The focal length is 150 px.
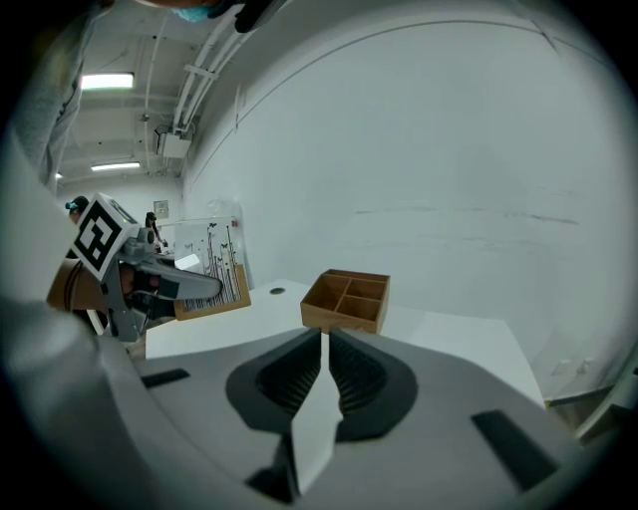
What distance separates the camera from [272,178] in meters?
0.956

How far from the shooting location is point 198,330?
0.344 metres

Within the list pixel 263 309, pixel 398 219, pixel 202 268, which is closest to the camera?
pixel 202 268

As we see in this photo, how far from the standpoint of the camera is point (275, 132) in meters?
0.872

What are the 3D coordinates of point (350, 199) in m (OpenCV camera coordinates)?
(0.130, -0.251, 0.674)

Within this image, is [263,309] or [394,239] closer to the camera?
[263,309]

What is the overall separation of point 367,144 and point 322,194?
0.323 meters

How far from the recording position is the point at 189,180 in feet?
8.759

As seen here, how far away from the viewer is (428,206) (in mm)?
495

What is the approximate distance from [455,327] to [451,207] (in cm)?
41.3

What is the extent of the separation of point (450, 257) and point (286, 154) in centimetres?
103.4

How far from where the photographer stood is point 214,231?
0.213 meters

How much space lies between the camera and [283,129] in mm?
827

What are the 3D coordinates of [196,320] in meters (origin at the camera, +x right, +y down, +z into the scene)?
(-0.413, 0.220, 0.388)

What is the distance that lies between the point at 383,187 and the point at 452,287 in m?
0.495

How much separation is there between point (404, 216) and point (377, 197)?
0.456 ft

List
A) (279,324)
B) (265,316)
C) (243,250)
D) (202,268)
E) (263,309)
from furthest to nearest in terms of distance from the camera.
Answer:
(243,250) > (263,309) > (265,316) > (279,324) > (202,268)

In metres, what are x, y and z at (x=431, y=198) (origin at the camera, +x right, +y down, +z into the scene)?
(0.413, -0.209, 0.483)

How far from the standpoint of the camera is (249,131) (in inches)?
41.37

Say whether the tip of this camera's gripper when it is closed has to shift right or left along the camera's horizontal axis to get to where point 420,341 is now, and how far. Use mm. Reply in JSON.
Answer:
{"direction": "right", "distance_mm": 236}

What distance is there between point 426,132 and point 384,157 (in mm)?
203

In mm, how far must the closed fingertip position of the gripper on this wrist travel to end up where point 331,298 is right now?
353

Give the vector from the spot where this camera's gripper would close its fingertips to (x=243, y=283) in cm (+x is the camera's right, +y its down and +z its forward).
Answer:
(-11.0, -0.9, 10.0)

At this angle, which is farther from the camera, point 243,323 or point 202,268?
point 243,323

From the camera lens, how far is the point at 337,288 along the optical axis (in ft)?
1.414

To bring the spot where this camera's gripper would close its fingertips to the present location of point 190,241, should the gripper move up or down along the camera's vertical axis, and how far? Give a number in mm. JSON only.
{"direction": "up", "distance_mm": 71}
